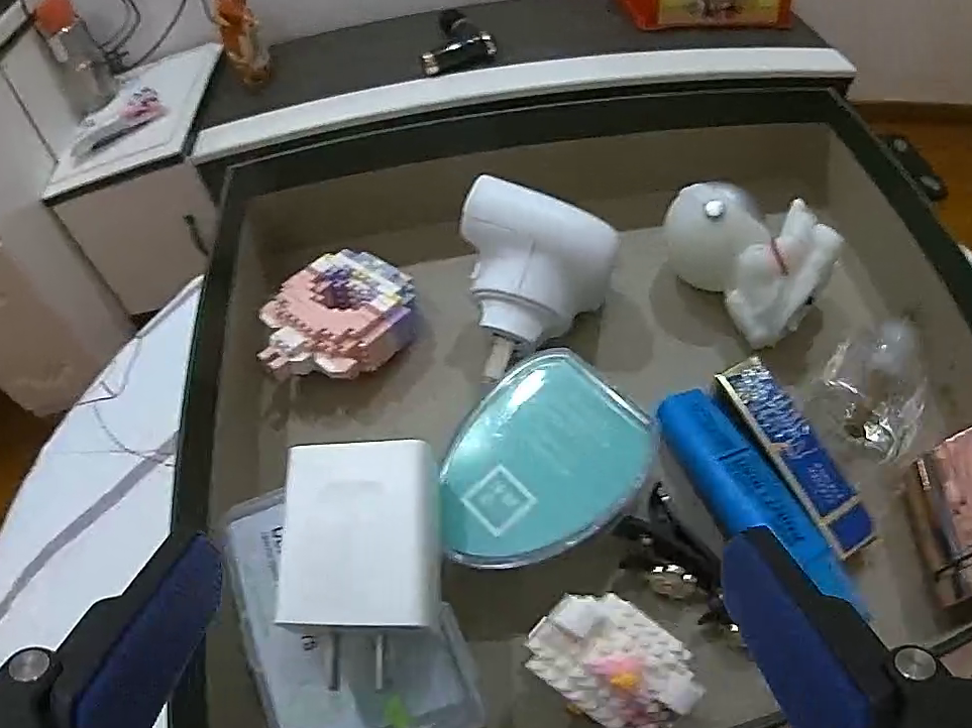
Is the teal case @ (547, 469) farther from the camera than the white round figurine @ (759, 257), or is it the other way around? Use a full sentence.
In terms of distance to the camera, between the teal case @ (547, 469) and the white round figurine @ (759, 257) the larger belongs to the white round figurine.
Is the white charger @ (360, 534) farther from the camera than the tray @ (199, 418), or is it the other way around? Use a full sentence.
In terms of distance to the camera, between the white charger @ (360, 534) and the tray @ (199, 418) the larger belongs to the tray.
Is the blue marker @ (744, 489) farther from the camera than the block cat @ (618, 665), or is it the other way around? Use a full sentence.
In terms of distance to the camera, between the blue marker @ (744, 489) and the block cat @ (618, 665) the larger belongs to the blue marker.
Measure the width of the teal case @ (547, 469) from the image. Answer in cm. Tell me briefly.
The breadth of the teal case @ (547, 469) is about 6.7 cm.
